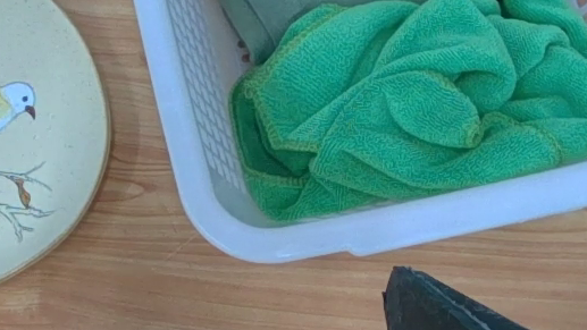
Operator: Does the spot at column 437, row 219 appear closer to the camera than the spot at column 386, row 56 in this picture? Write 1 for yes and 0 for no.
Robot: 1
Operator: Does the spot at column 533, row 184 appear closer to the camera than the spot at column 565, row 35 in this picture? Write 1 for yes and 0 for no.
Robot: 1
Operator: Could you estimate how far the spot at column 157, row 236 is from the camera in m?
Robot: 0.398 metres.
